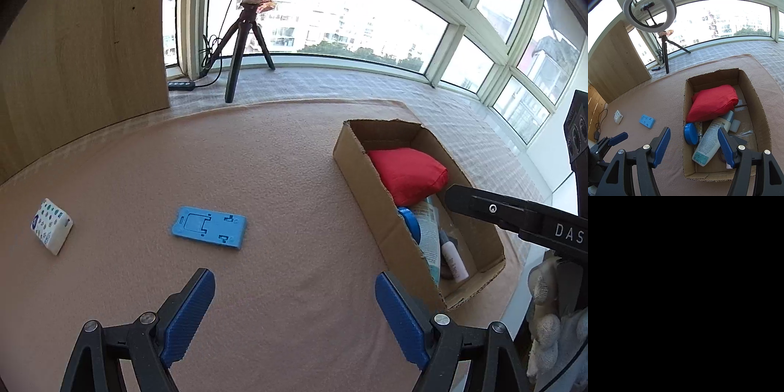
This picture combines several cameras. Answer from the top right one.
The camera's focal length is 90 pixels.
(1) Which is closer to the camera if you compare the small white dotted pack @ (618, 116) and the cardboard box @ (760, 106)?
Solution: The cardboard box.
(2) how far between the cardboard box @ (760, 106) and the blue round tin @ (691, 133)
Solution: 15.6 cm.
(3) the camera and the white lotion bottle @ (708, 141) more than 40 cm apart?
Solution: No.
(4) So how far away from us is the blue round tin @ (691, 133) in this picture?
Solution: 17.5 cm.
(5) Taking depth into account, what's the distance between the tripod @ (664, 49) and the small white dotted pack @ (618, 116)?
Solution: 39.9 cm.
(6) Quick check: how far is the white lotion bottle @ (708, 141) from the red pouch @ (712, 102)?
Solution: 8.2 cm.
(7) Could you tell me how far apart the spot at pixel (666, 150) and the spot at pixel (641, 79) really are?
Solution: 42.2 cm.
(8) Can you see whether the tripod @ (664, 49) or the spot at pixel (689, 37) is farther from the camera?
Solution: The spot at pixel (689, 37).
